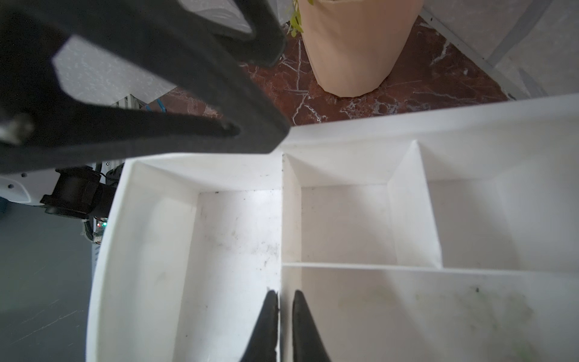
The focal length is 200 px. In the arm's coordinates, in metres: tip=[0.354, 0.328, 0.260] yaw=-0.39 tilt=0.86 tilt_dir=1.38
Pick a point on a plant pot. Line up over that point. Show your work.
Plant pot: pixel (354, 35)
Going straight down, the gripper lands at: (319, 277)
Gap right in the picture ~ 0.073 m
Gap up in the picture ~ 0.284 m
Picture right, in the arm's axes = (cos(yaw), sin(yaw)) = (cos(-0.39), sin(-0.39)) = (0.925, -0.380)
Picture up, in the arm's axes = (-sin(yaw), cos(yaw)) = (0.380, 0.925)
Move = gap right * picture right + gap up * picture up = 0.073 * (0.925, -0.380) + 0.284 * (0.380, 0.925) = (0.175, 0.235) m
New position = tip + move = (0.354, 0.328) + (0.175, 0.235) = (0.529, 0.563) m
Length of the move = sqrt(0.175**2 + 0.235**2) = 0.293 m
Lined up to begin with (within 0.02 m)? 0.293 >= 0.02, so no
